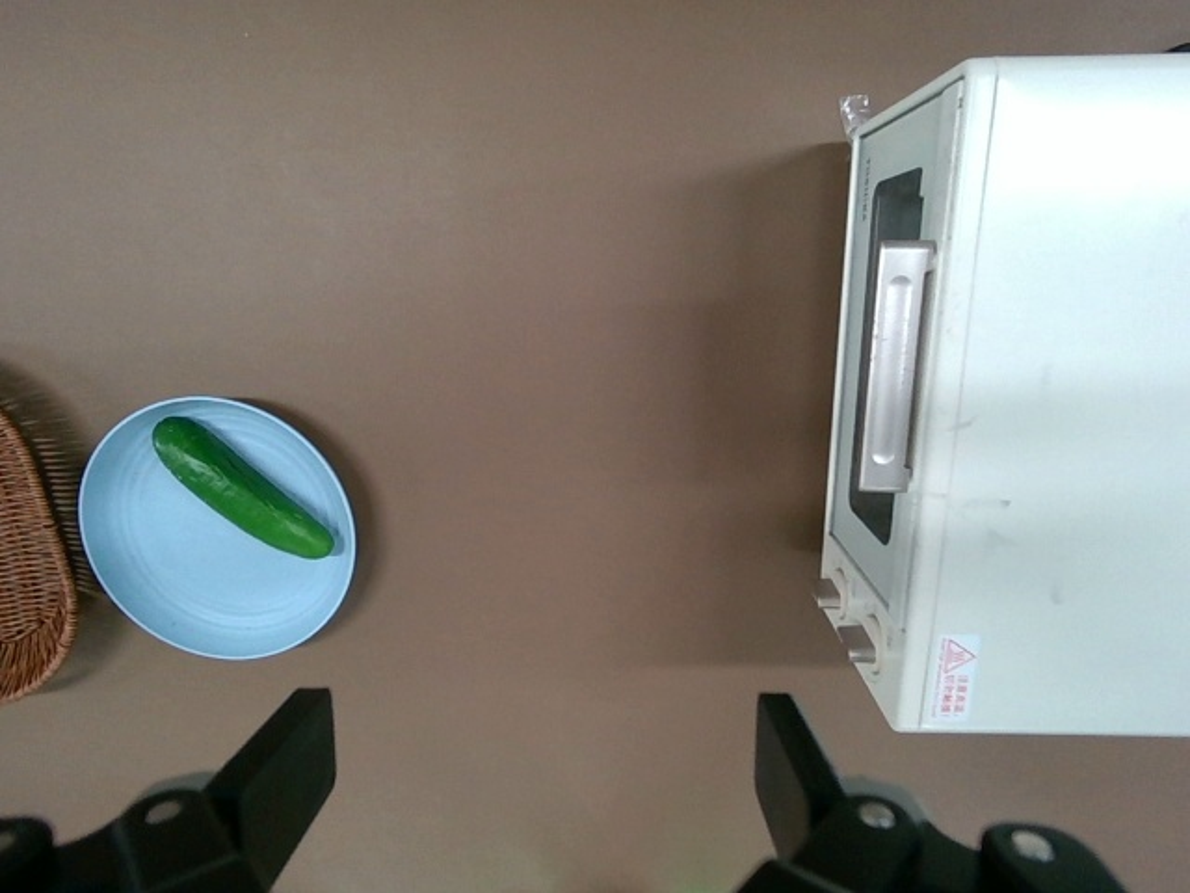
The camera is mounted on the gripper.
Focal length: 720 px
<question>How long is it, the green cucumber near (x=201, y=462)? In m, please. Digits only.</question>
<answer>0.158</answer>
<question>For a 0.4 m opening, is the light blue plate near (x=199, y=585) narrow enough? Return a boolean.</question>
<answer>True</answer>
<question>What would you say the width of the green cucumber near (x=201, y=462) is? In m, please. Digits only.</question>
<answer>0.042</answer>
